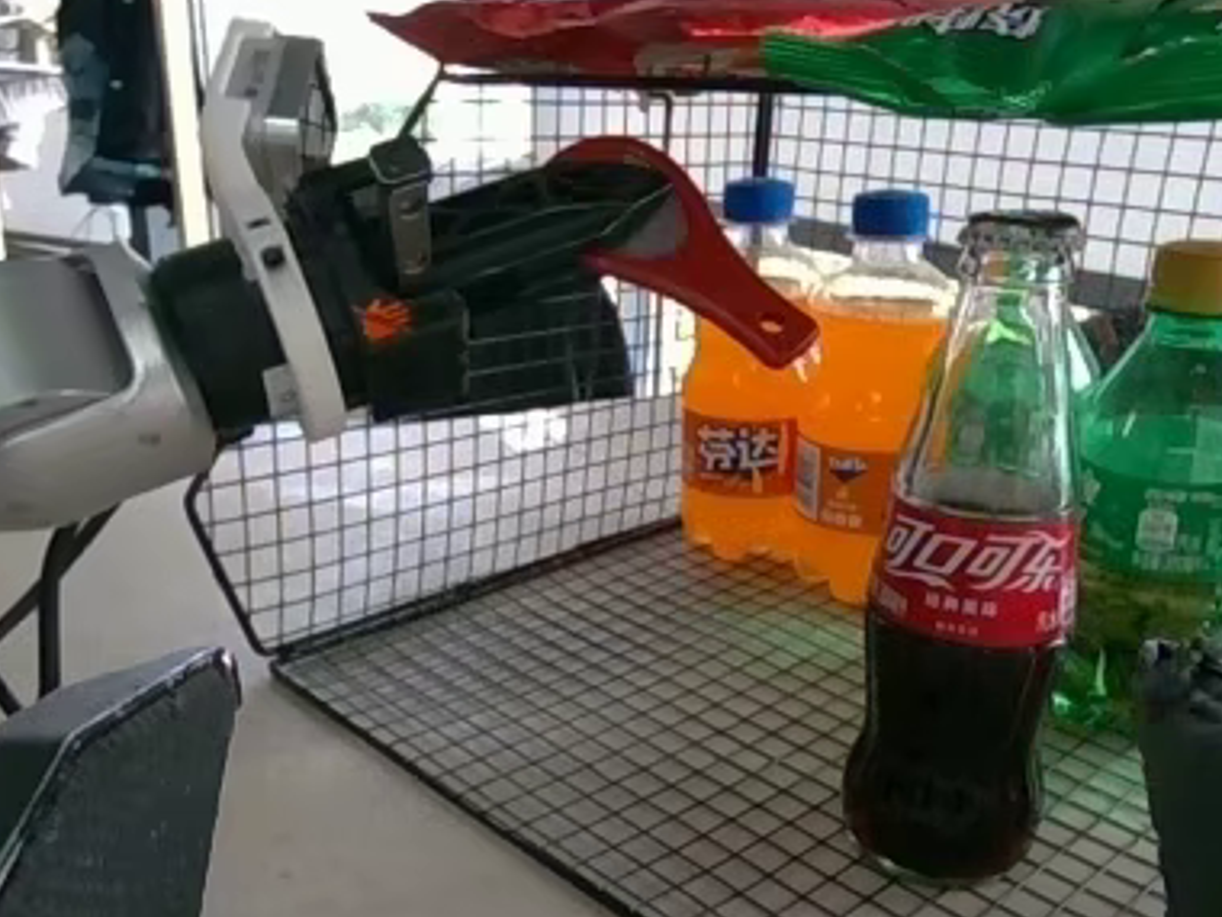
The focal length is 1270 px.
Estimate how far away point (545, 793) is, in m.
0.385
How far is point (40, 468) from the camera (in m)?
0.300
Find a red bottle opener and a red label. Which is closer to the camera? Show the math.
Red bottle opener: pixel (676, 255), depth ≈ 35.2 cm
Red label: pixel (953, 577), depth ≈ 31.7 cm
Compare the depths: 31.7 < 35.2
Answer: red label
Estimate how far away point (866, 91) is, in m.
0.295
